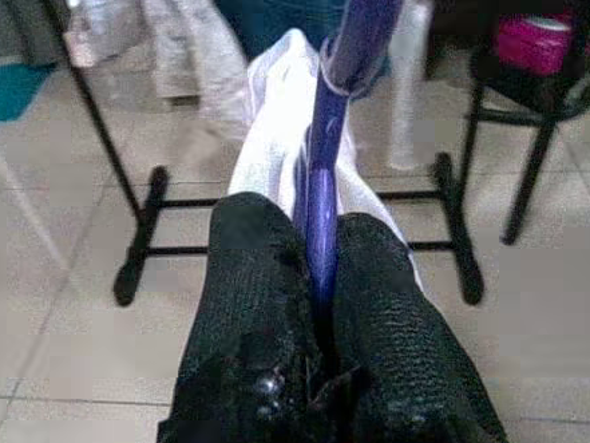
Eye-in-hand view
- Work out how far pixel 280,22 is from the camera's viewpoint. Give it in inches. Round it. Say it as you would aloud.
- twenty-nine inches
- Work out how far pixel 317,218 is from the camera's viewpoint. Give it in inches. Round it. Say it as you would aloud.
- three inches
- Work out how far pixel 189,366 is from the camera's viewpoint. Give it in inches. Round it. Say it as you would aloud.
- three inches
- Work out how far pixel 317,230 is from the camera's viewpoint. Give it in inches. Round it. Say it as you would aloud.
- three inches
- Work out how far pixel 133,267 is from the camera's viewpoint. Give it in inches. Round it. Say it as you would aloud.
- forty-one inches
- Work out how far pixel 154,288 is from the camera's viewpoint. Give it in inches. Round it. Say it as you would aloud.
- forty-one inches
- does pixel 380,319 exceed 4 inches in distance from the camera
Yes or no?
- no
